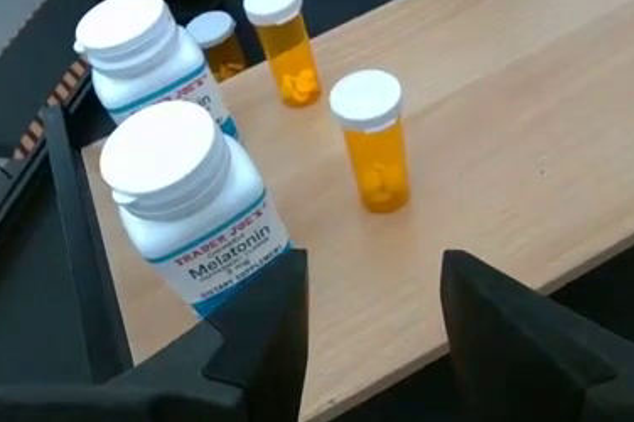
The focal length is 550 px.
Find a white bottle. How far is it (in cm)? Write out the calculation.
Position in the image: (203, 223)
Opposite edges: (134, 243), (245, 152)
Size in pixels = sqrt((245 - 134)^2 + (243 - 152)^2) = 144 px
Real size: about 4.7 cm
Depth = focal length * real size / size in pixels = 550 * 4.7 / 144 = 18.0 cm
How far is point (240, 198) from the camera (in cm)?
18.1
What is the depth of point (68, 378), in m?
0.387
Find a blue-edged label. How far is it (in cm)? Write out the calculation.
Position in the image: (209, 265)
Opposite edges: (174, 289), (282, 225)
Size in pixels = sqrt((282 - 174)^2 + (289 - 225)^2) = 126 px
Real size: about 4.5 cm
Depth = focal length * real size / size in pixels = 550 * 4.5 / 126 = 19.6 cm
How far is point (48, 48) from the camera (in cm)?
220.4
